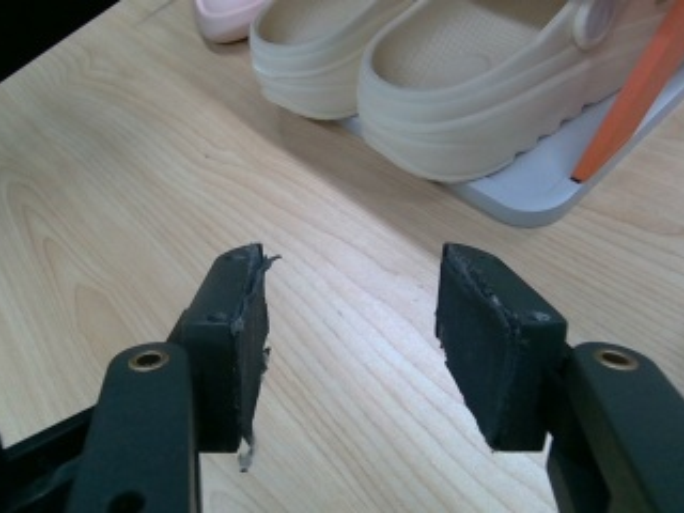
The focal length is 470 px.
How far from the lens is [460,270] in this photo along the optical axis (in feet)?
0.315

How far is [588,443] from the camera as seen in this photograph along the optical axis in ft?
0.220

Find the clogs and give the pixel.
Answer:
(473, 73)

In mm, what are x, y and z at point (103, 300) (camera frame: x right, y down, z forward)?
(-140, 26, 264)

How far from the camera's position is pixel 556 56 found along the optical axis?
0.685 feet

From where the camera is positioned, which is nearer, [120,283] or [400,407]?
[400,407]

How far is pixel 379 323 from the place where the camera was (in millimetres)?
219

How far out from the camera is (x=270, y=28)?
0.898ft

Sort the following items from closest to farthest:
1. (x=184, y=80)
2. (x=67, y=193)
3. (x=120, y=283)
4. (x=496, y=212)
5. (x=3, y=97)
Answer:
1. (x=496, y=212)
2. (x=120, y=283)
3. (x=67, y=193)
4. (x=184, y=80)
5. (x=3, y=97)

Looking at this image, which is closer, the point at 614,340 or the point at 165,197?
the point at 614,340

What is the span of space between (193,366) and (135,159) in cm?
29.9

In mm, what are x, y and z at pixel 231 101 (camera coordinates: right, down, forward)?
(-82, -115, 341)

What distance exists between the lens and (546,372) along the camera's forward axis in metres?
0.077

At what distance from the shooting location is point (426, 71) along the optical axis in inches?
9.64

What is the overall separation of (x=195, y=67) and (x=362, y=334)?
0.934ft

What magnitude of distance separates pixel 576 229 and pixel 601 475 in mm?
181

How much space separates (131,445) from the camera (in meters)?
0.054

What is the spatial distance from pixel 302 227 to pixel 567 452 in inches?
7.99
